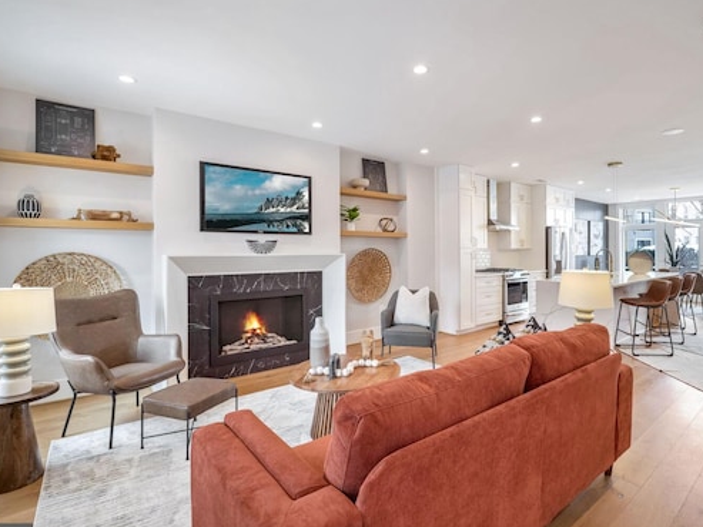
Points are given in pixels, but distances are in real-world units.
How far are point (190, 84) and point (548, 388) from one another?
3.29 meters

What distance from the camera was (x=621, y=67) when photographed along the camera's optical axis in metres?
2.53

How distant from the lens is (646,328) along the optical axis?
507cm

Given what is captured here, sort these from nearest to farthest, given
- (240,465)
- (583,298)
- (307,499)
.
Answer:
(307,499) < (240,465) < (583,298)

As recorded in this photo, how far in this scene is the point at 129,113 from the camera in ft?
12.9

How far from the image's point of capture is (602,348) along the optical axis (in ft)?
6.47

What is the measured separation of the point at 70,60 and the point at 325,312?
3322 millimetres

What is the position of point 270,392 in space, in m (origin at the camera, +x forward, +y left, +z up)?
(3.73, 0.73, -1.19)

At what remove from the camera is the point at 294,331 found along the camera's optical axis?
190 inches

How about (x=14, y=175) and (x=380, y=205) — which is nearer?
(x=14, y=175)

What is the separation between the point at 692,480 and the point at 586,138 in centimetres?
355

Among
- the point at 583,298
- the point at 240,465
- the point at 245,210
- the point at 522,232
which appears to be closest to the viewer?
the point at 240,465

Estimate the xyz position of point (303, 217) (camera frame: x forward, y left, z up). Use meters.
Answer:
(4.63, 0.54, 0.55)

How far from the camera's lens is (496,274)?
6.26 m

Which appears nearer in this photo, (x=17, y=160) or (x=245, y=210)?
(x=17, y=160)

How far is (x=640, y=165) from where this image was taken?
543 cm

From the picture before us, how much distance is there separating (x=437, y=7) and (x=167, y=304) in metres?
3.29

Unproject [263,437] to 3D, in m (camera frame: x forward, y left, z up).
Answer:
(1.41, 0.30, -0.60)

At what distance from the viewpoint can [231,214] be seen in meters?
4.21

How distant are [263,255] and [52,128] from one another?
2105 millimetres

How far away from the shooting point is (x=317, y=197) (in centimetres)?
474

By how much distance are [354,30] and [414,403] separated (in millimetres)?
2144

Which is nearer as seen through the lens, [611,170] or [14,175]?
[14,175]
